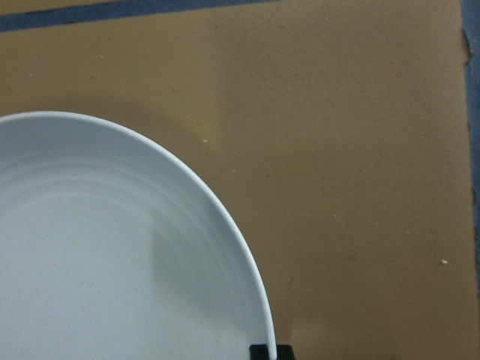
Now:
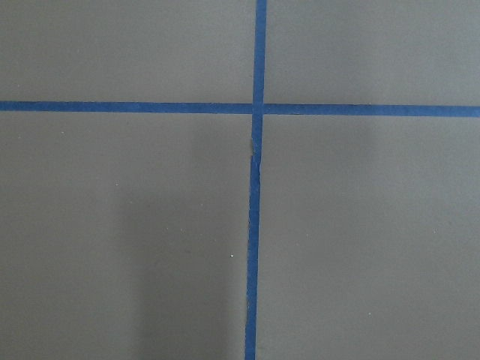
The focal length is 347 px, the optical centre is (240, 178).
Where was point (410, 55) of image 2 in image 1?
out of view
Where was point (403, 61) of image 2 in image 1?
out of view
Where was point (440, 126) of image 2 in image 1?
out of view
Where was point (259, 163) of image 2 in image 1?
out of view
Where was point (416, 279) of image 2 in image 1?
out of view
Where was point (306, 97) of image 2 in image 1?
out of view
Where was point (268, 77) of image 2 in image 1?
out of view
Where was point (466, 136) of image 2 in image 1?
out of view
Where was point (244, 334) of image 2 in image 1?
out of view
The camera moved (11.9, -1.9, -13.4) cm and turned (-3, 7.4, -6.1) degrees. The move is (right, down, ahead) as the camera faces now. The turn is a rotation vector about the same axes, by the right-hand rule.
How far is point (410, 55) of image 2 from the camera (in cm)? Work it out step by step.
Match in image 1: out of view, so can't triangulate
Estimated depth ≈ 32.8 cm
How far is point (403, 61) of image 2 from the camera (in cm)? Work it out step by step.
Match in image 1: out of view, so can't triangulate
Estimated depth ≈ 32.8 cm
